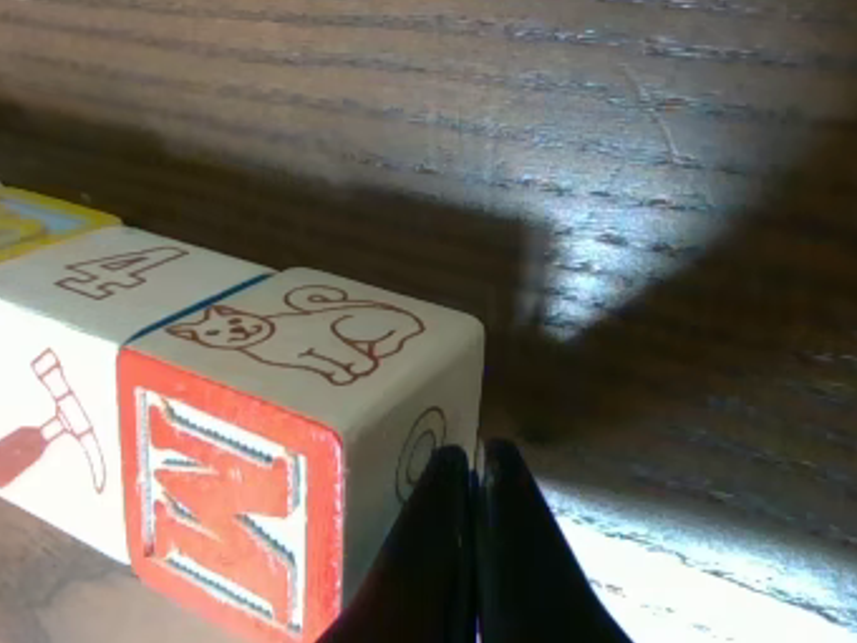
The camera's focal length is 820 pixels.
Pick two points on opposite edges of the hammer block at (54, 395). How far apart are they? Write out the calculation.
Actual span ≈ 3.7 cm
Edges: (4, 498), (135, 231)
Span in pixels = √((135 − 4)² + (498 − 231)²) = 297 px
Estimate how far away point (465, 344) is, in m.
0.093
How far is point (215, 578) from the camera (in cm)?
8.3
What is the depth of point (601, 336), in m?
0.093
